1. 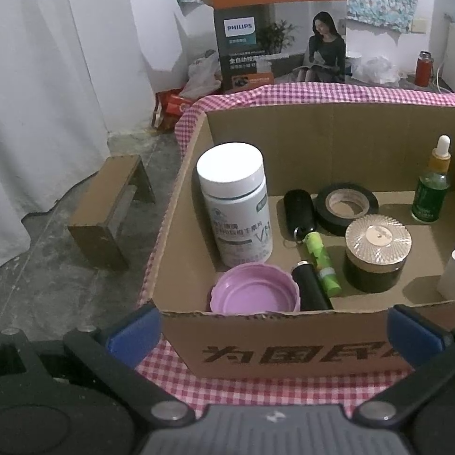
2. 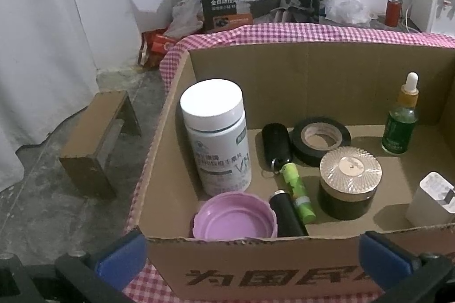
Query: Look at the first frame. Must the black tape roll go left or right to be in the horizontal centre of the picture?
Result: left
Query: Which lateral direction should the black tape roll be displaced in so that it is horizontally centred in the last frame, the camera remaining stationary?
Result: left
